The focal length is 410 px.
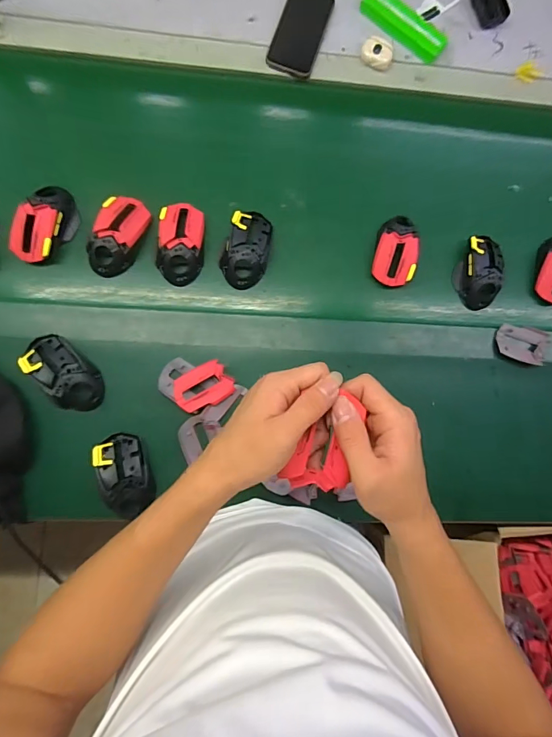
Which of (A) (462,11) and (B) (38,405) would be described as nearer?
(B) (38,405)

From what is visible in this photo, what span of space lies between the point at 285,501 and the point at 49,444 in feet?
1.079

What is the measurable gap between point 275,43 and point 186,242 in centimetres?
37.2

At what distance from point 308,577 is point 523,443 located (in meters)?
0.451

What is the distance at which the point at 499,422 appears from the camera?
2.048ft

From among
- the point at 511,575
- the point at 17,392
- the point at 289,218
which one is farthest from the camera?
the point at 511,575

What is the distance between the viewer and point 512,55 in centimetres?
69.6

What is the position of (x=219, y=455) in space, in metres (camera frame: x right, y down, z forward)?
(-0.039, 0.062, 0.294)

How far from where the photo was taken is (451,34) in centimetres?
67.8

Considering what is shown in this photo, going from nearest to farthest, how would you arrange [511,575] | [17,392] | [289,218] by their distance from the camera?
[17,392] → [289,218] → [511,575]

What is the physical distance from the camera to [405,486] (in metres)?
0.291

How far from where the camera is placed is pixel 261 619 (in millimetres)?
310

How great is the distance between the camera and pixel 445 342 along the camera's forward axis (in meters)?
0.626

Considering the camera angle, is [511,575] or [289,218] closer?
[289,218]

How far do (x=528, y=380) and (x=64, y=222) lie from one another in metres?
0.736

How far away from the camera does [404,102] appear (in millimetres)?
683

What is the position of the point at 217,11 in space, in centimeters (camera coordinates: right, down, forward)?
(-9.3, -57.2, 65.6)

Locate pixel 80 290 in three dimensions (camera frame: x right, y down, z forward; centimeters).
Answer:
(-28.3, -11.3, 60.7)

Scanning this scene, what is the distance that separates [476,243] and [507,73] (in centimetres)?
33.3

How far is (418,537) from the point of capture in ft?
0.998

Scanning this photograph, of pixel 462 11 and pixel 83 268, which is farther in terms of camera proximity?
pixel 462 11

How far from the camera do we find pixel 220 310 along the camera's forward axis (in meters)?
0.611

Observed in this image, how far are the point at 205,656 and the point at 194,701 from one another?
0.036m
